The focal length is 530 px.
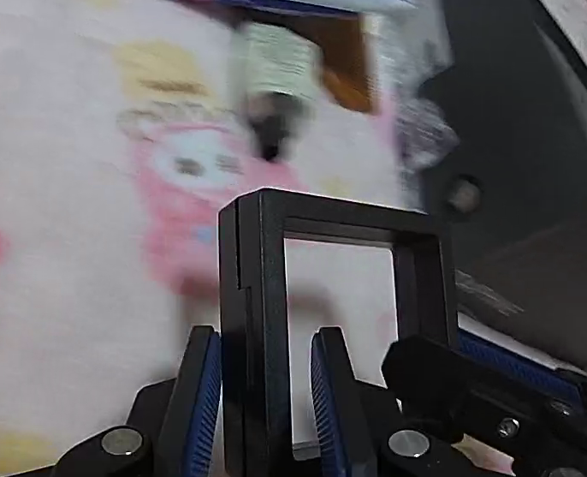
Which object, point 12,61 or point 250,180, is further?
point 250,180

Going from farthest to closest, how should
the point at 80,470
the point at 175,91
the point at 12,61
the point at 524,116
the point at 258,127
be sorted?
the point at 524,116
the point at 258,127
the point at 175,91
the point at 12,61
the point at 80,470

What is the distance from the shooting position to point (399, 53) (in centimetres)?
34.1

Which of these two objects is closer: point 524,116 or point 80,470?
point 80,470

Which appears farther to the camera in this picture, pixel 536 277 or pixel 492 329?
pixel 492 329

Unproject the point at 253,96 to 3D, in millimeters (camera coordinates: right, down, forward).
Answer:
(-16, -59, 215)

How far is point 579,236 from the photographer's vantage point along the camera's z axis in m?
0.228

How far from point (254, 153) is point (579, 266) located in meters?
0.184

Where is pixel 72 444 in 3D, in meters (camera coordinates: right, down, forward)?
(-0.055, 0.053, 0.118)

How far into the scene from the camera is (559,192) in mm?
220

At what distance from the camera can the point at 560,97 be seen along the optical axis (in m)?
0.232

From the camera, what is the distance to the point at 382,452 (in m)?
0.078

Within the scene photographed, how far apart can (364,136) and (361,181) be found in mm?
32

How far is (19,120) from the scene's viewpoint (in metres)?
0.135

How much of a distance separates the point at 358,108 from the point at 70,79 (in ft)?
0.540

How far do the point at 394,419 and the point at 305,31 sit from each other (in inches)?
8.21

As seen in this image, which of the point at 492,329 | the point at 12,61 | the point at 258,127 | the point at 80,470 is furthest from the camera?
the point at 492,329

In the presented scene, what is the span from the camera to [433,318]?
0.498ft

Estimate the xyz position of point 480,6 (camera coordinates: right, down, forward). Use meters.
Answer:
(0.122, -0.146, 0.298)

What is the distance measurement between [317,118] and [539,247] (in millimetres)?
126

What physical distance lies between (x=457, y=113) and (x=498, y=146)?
0.129ft

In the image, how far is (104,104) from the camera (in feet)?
0.525

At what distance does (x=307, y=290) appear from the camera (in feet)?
0.612
